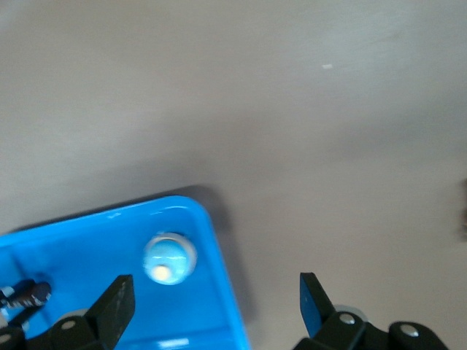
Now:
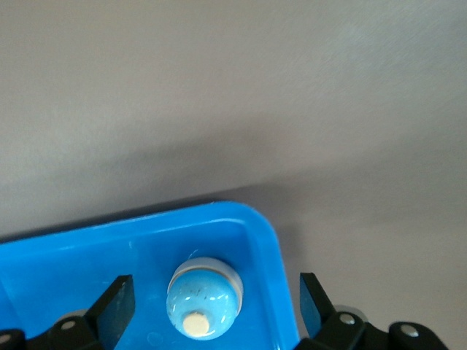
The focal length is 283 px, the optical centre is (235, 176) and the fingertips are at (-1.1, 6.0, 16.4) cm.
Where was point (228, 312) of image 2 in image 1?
[183, 267]
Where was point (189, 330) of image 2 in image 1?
[157, 277]
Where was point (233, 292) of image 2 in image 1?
[187, 254]
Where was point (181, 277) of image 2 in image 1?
[154, 245]
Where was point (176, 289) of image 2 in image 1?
[149, 252]
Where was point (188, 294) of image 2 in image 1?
[157, 255]
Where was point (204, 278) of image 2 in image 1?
[167, 245]
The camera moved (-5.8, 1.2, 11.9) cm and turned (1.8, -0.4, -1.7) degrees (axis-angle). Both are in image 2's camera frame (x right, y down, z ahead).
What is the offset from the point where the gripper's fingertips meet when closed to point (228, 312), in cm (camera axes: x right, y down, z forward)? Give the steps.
Match in image 1: (183, 267)
Lens distortion: small
Corrected for the turn = (183, 267) rotated by (-1.8, 0.4, 1.7) degrees = (182, 275)
Shift in x = 182 - 228 = -46 px
Pixels from centre = 182 - 235 = -53 px
Depth = (focal length × move right - pixels from centre × move ahead) / shift = (283 × (-5.8) - (-53) × 11.9) / (-46) = (-1641.4 - (-630.7)) / (-46) = -1010.7 / (-46) = 22.0 cm
Right of the camera = (x - centre x) × depth / focal length = (228 - 235) × 22.0 / 283 = -0.5 cm
Down from the camera = (y - centre y) × depth / focal length = (312 - 176) × 22.0 / 283 = 10.6 cm
Offset = (right, down, depth) - fingertips = (-0.5, 10.6, 22.0) - (-1.1, 6.0, 16.4) = (0.6, 4.6, 5.6) cm
Would closing now pinch that exact spot? no
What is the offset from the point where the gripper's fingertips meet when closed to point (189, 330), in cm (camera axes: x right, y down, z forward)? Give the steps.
Match in image 1: (157, 277)
Lens distortion: small
Corrected for the turn = (157, 277) rotated by (-1.8, 0.4, 1.7) degrees = (155, 285)
Shift in y = 285 - 330 = -45 px
Pixels from centre = 285 - 176 = 109 px
Depth = (focal length × move down - pixels from centre × move ahead) / shift = (283 × 1.2 - 109 × 11.9) / (-45) = (339.6 - 1297.1) / (-45) = -957.5 / (-45) = 21.3 cm
Right of the camera = (x - centre x) × depth / focal length = (189 - 235) × 21.3 / 283 = -3.5 cm
Down from the camera = (y - centre y) × depth / focal length = (330 - 176) × 21.3 / 283 = 11.6 cm
Offset = (right, down, depth) - fingertips = (-3.5, 11.6, 21.3) - (-1.1, 6.0, 16.4) = (-2.4, 5.6, 4.9) cm
Would closing now pinch that exact spot? no
